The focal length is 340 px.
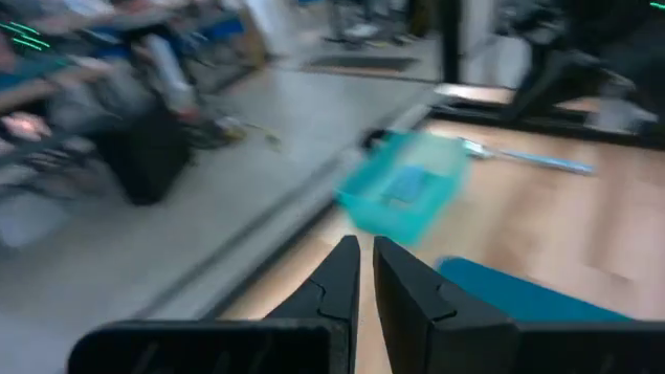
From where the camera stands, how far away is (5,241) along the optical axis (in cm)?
225.9

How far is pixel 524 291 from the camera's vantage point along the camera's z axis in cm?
30.1

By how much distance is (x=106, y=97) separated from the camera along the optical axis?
2513 millimetres

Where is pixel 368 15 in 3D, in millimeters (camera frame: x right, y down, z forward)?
(476, -2300, 4544)

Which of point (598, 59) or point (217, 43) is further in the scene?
point (217, 43)

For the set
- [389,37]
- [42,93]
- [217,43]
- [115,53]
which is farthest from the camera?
[389,37]

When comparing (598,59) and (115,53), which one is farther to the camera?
(115,53)

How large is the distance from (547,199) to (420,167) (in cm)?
18.9

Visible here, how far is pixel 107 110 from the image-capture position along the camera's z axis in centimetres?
229.0

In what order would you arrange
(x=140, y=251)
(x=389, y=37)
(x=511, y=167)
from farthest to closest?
1. (x=389, y=37)
2. (x=140, y=251)
3. (x=511, y=167)

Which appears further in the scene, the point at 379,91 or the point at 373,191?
the point at 379,91

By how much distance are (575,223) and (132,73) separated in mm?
3417

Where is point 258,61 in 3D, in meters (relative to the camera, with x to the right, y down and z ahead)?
(-0.990, -1.670, 4.524)

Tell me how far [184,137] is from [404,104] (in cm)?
177.5

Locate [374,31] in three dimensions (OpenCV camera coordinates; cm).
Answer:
(53.7, -199.1, 436.2)

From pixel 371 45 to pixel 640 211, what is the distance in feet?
14.289

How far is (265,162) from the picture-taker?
2461 millimetres

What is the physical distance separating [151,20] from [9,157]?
1.445 meters

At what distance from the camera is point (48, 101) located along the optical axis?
2.345 m

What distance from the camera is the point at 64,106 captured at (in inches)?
98.01

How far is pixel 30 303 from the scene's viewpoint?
1.732m

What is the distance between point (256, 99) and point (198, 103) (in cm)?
58.3

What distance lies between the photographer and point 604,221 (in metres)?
0.415
